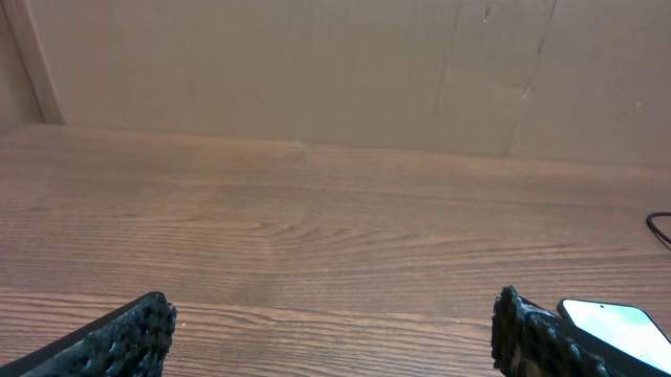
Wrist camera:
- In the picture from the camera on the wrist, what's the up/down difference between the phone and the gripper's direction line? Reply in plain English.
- Target offset 16.4 centimeters down.
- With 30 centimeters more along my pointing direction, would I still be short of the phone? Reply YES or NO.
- NO
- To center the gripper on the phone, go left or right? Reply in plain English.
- Going by the photo, right.
